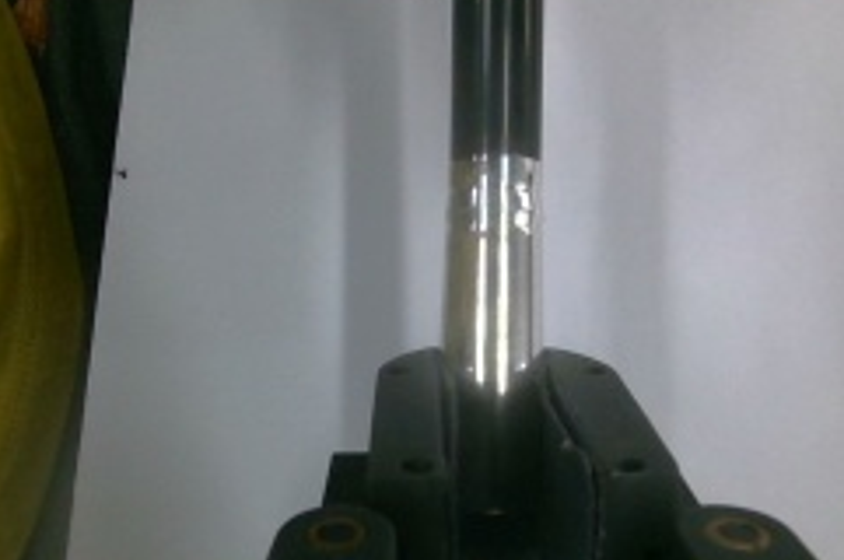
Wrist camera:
What is the longest measurement of the silver ferrule?
[A] 45mm [B] 26mm
[B]

What distance is the silver ferrule from the camera at?
[A] 126mm [B] 59mm [C] 86mm [D] 184mm
[C]

